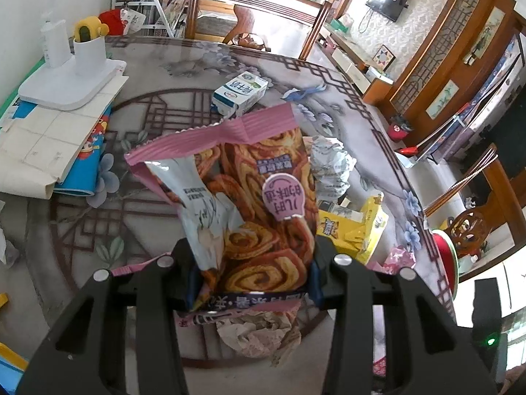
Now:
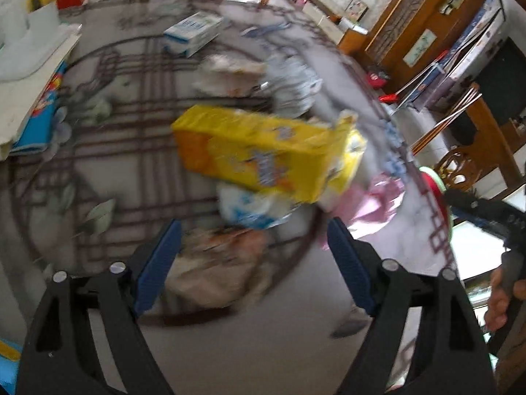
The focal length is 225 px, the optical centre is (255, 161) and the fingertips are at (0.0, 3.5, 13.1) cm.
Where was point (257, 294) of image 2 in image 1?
[288, 349]
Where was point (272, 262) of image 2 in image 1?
[300, 321]
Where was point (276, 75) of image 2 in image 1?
[321, 162]
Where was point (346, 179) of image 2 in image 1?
[368, 254]
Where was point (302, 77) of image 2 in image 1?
[343, 167]
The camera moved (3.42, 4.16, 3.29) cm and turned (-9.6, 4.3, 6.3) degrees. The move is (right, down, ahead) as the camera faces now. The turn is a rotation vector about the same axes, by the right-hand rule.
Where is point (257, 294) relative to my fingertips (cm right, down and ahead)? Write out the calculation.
Same point in image 1: (288, 349)
Lens distortion: too large to triangulate
Estimated depth ≈ 13.9 cm
Right of the camera ≈ 0.1 cm
Down from the camera ≈ 9.4 cm
Offset = (right, down, depth) - fingertips = (0.1, 9.4, 13.9) - (0.0, 3.5, 13.1) = (0.1, 5.9, 0.8) cm
Between the fingers? no
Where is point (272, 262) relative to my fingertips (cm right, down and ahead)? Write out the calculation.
Same point in image 1: (300, 321)
Lens distortion: too large to triangulate
Estimated depth ≈ 20.4 cm
Right of the camera ≈ 1.7 cm
Down from the camera ≈ 9.8 cm
Offset = (right, down, depth) - fingertips = (1.7, 9.8, 20.4) - (0.0, 3.5, 13.1) = (1.7, 6.3, 7.3) cm
Between the fingers? no
